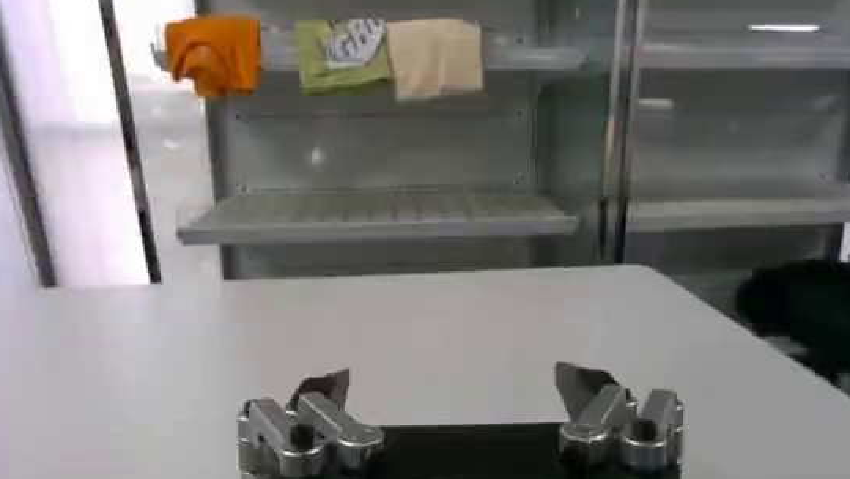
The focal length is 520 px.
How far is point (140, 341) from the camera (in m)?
0.483
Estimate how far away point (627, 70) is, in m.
1.019
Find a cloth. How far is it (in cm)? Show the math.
Pixel: (211, 43)
Edges: (169, 58), (261, 54)
Apparent size = sqrt((261 - 169)**2 + (58 - 54)**2) = 92 px
Real size ~ 17.9 cm
Distance = focal length * real size / apparent size = 520 * 17.9 / 92 = 101.2 cm
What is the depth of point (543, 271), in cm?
66.2
